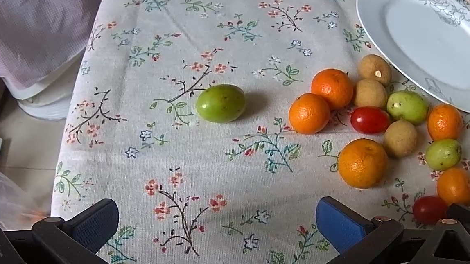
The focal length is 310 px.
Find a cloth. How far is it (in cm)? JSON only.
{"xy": [213, 201], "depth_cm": 19.1}
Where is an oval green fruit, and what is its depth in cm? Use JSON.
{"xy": [220, 104], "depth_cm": 20.7}
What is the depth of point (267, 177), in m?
0.20
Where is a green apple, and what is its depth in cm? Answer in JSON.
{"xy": [407, 105], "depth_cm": 19.8}
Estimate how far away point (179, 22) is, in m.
0.29
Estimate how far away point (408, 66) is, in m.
0.23
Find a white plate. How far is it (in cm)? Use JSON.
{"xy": [427, 35], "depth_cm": 26.0}
